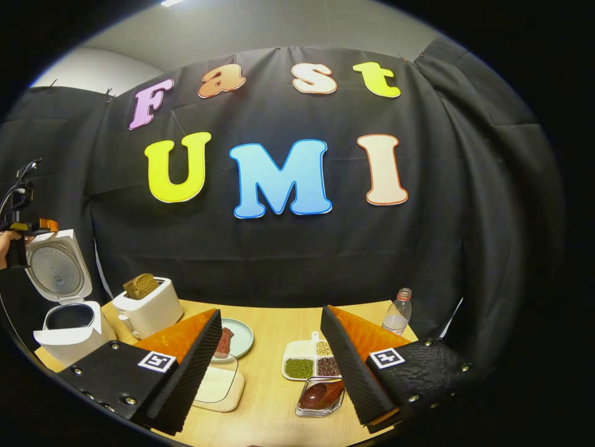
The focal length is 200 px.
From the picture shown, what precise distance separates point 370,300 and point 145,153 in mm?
1140

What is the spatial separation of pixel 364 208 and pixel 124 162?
103.0 cm

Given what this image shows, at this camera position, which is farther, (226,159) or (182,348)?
(226,159)

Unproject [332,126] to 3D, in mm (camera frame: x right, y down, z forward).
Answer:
(136, -387, 633)

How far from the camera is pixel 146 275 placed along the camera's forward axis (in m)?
0.43

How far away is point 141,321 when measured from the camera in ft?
1.07

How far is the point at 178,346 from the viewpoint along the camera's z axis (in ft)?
0.24

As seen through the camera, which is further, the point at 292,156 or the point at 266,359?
the point at 292,156

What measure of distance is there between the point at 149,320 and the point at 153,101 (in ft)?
3.33

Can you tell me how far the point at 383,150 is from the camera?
2.083ft

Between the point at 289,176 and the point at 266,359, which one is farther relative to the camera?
the point at 289,176

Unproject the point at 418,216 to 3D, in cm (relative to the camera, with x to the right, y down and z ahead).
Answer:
(46.1, -2.9, 65.7)

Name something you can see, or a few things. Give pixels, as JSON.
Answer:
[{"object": "rice cooker", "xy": [68, 310]}]

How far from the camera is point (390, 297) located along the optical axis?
69.3 centimetres

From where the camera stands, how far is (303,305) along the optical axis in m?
0.69

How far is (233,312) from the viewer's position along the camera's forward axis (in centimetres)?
57.4

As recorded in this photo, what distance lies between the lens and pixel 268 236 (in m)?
0.67

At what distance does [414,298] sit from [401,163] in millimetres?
568
